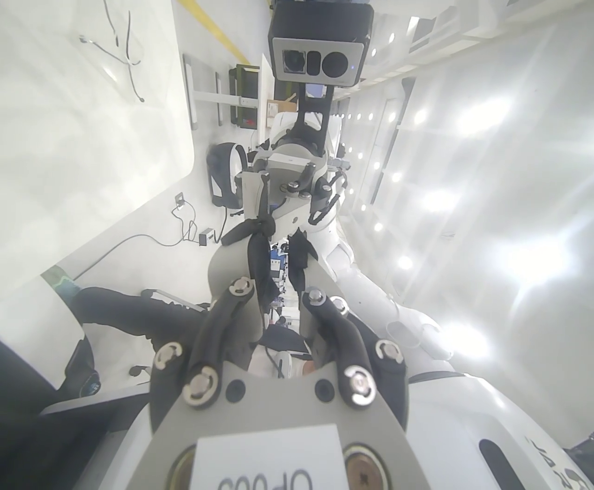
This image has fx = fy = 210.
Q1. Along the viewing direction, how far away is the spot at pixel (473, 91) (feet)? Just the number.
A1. 11.7

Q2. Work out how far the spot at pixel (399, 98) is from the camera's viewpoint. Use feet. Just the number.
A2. 16.4

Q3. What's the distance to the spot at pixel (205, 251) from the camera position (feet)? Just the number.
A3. 7.7

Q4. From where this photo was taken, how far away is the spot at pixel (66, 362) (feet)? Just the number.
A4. 1.8

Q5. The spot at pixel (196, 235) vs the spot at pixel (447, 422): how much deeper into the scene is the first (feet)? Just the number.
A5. 5.9

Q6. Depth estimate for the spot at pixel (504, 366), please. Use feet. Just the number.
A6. 10.0

